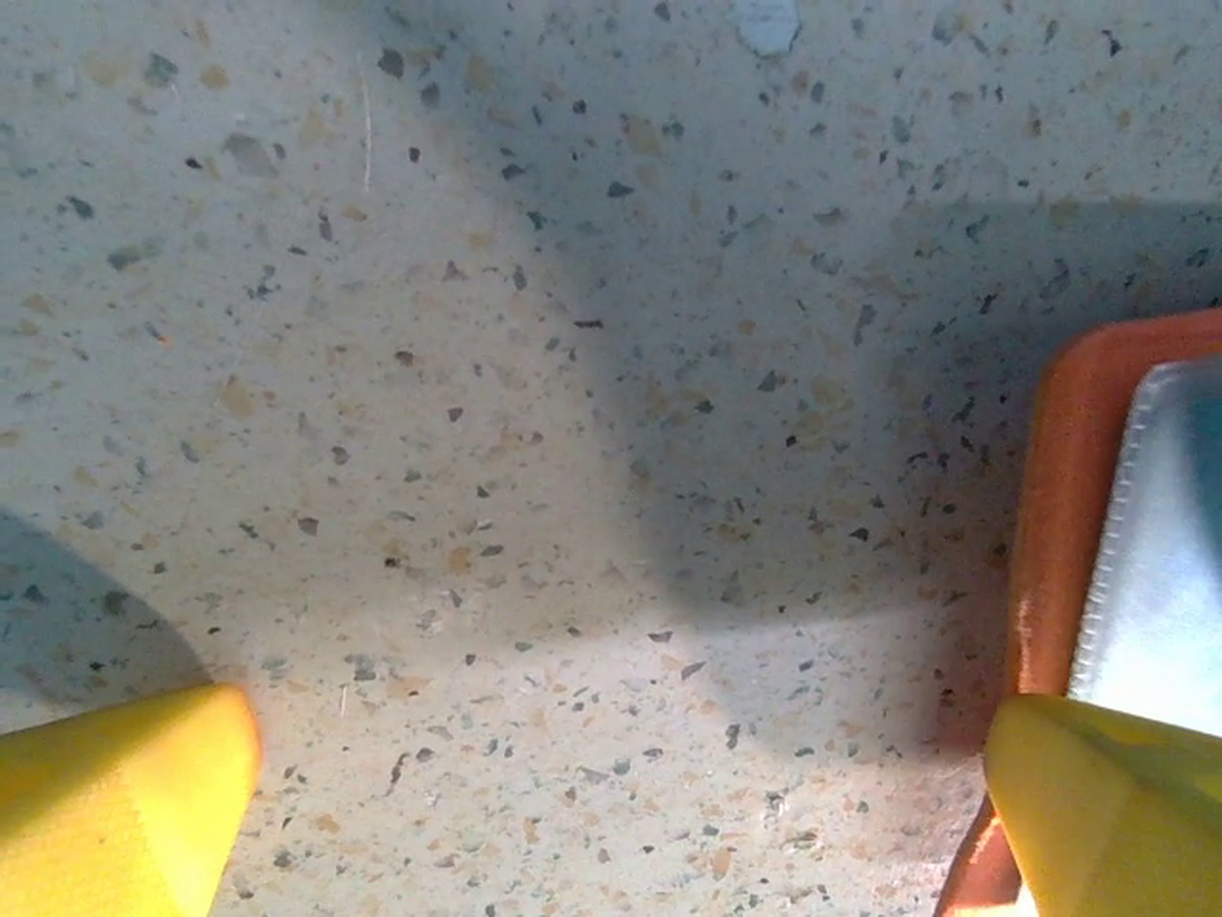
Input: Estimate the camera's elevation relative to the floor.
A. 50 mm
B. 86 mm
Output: B.
